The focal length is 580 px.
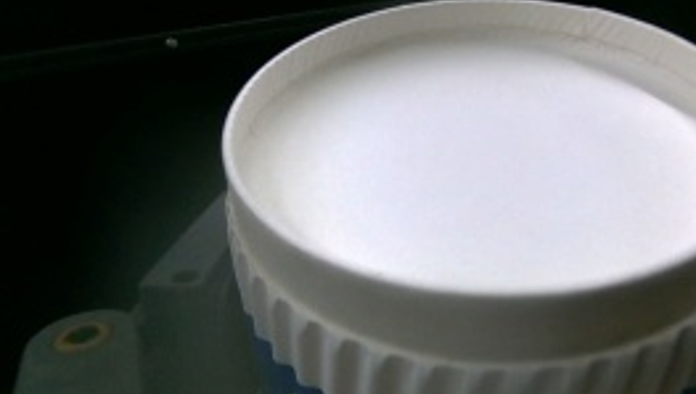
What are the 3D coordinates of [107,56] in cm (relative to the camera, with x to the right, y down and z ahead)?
(-40.4, -23.9, 102.2)

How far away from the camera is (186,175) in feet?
3.73

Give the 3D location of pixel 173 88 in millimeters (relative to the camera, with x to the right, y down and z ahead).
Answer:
(-312, -198, 1081)

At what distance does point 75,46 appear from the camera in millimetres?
1008

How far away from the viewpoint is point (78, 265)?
42.96 inches

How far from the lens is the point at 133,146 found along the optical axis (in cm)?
107.8

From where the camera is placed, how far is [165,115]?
108.9 centimetres

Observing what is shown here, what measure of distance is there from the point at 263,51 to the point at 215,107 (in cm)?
14.2

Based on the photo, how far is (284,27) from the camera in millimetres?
1145

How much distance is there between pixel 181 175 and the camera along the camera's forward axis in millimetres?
1130

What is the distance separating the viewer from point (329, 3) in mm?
1207

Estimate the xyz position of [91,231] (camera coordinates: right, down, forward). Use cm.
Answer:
(-45.0, 6.0, 108.4)

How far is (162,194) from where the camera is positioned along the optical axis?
112.4 cm
